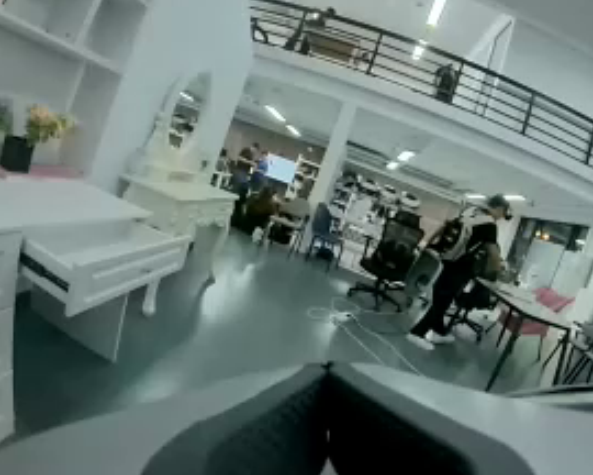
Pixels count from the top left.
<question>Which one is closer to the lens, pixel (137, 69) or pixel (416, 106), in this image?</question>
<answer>Going with pixel (137, 69).</answer>
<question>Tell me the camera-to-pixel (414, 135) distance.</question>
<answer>Maybe 17.7ft.</answer>
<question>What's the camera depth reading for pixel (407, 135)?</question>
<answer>Looks like 17.8ft.</answer>
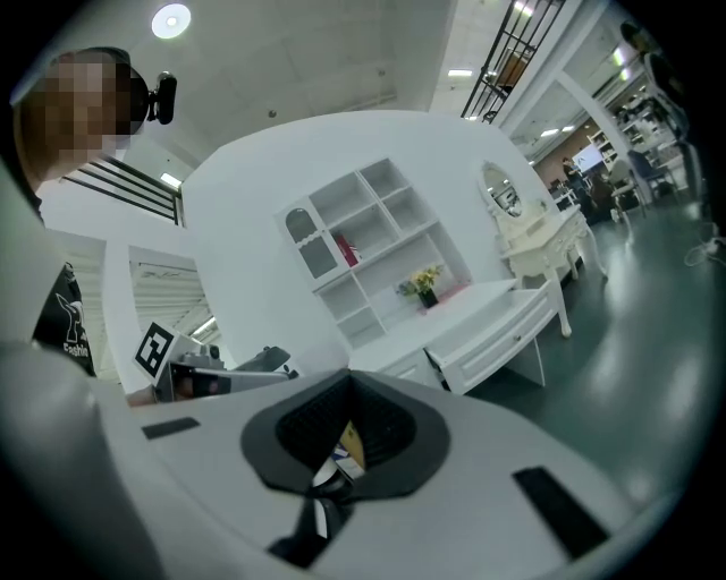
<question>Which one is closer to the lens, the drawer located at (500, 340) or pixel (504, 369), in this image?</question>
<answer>Going with the drawer located at (500, 340).</answer>
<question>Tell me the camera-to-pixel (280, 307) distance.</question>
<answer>Maybe 4.5ft.</answer>
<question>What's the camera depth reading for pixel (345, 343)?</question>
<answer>Looks like 3.6ft.</answer>
